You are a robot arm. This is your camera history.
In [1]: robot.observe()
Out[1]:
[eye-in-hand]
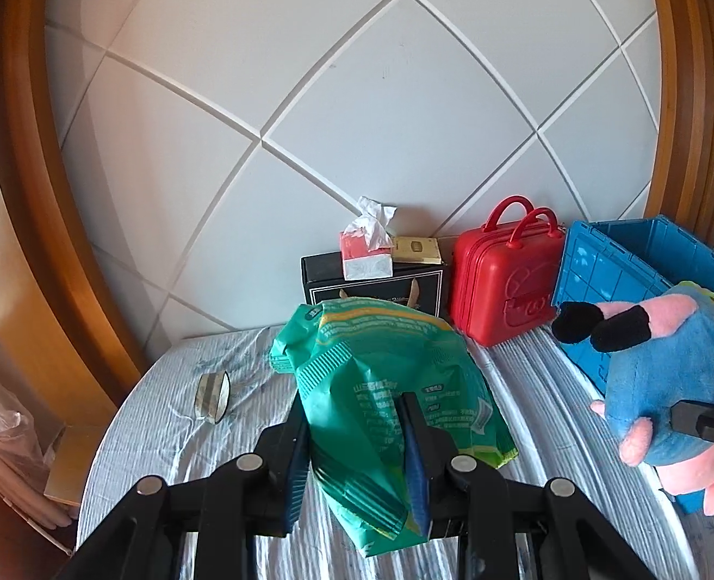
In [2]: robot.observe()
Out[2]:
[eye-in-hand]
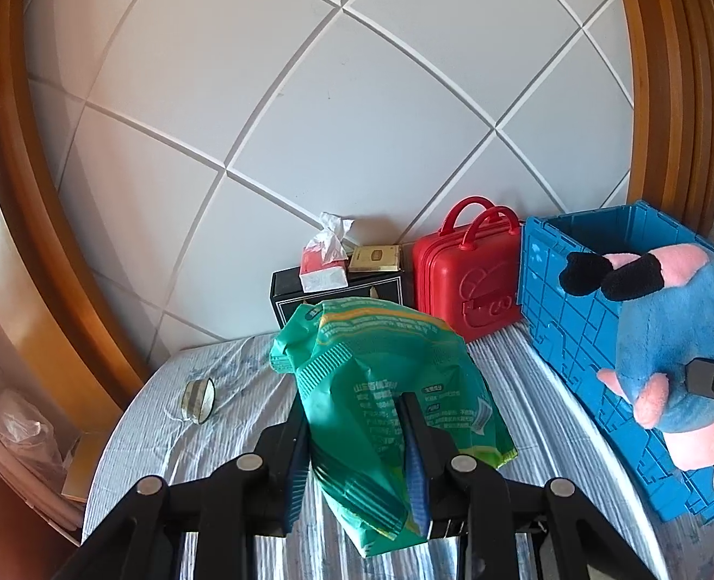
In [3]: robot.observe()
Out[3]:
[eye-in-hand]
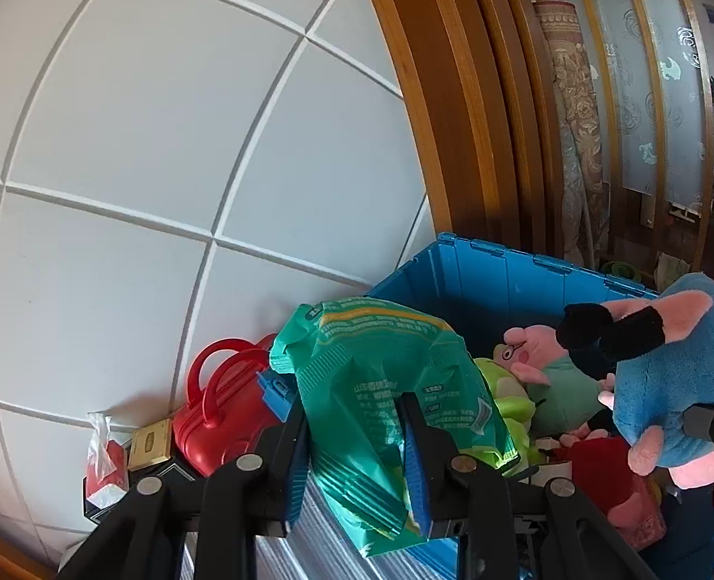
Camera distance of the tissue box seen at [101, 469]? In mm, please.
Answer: It's roughly 399 mm from the lens.
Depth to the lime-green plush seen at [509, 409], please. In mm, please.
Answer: 278 mm from the camera.
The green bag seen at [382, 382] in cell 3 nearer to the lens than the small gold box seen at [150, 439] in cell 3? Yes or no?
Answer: Yes
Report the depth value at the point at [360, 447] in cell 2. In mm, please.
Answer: 92 mm or so.
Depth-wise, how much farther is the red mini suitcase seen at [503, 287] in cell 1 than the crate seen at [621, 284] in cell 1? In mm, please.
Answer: Something like 157 mm.
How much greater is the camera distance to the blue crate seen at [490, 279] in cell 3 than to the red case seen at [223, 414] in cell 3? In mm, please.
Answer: My estimate is 75 mm.
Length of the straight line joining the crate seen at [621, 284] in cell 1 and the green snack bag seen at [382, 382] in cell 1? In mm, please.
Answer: My estimate is 531 mm.
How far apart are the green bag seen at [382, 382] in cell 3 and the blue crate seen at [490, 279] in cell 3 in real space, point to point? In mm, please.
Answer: Approximately 489 mm.
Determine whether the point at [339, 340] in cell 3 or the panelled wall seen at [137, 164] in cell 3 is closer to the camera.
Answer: The point at [339, 340] in cell 3, it seems.
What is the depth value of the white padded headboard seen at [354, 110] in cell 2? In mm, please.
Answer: Roughly 612 mm from the viewpoint.
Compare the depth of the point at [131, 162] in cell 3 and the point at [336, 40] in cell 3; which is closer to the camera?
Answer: The point at [131, 162] in cell 3 is nearer.
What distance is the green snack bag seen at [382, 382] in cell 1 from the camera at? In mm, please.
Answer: Close to 104 mm.
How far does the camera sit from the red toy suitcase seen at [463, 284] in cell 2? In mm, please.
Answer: Depth: 608 mm.
